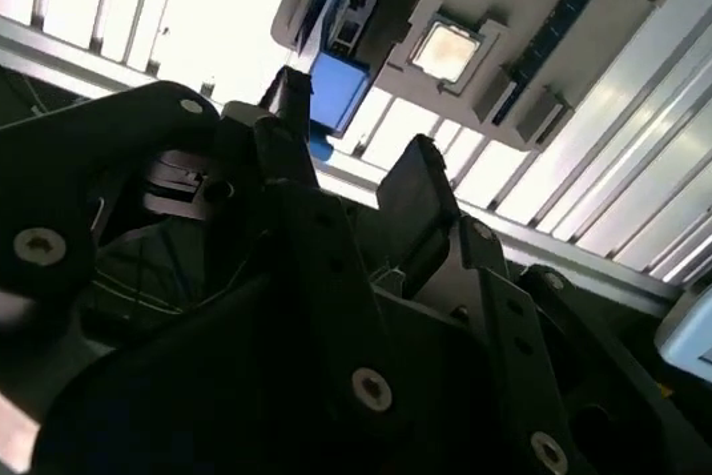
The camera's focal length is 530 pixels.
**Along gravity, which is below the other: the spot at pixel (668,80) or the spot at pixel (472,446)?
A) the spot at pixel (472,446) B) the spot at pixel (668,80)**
B) the spot at pixel (668,80)

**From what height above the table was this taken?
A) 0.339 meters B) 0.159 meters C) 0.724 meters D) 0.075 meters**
A) 0.339 meters

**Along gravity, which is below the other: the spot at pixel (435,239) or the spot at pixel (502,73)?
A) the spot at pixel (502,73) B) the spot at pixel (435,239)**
A) the spot at pixel (502,73)

